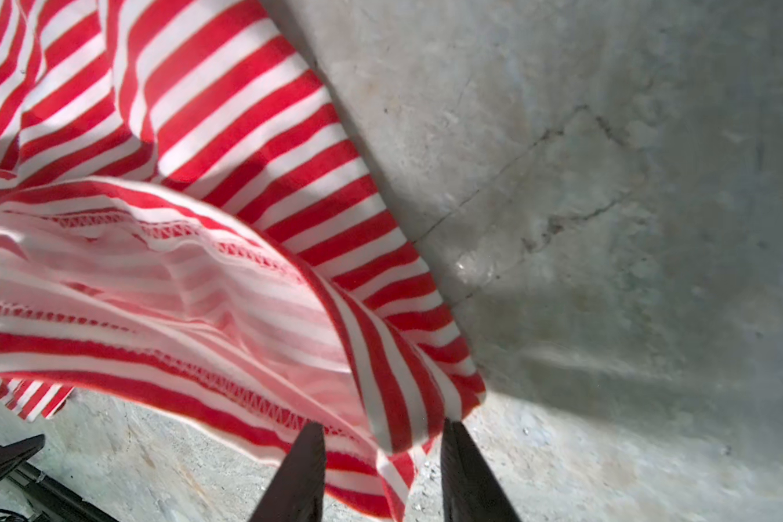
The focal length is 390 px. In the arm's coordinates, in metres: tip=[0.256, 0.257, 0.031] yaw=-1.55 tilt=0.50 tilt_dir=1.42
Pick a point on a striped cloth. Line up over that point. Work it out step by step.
Striped cloth: pixel (123, 224)
Where the gripper would land: (415, 375)
Gap right in the image ≈ -0.085 m
Gap up in the image ≈ 0.038 m
Image right, in the arm's axes = (cos(yaw), sin(yaw)) = (cos(-1.55), sin(-1.55)) = (0.021, -1.000)
Image up, in the arm's axes = (-sin(yaw), cos(yaw)) = (1.000, 0.021)
Move = gap right · image right + gap up · image up = -0.085 · (0.021, -1.000) + 0.038 · (1.000, 0.021) = (0.036, 0.086) m
New position = tip + move = (0.256, 0.257) + (0.036, 0.086) = (0.292, 0.343) m
Length of the move = √(0.036² + 0.086²) = 0.093 m
Lined up already (within 0.02 m)? 0.093 ≥ 0.02, so no
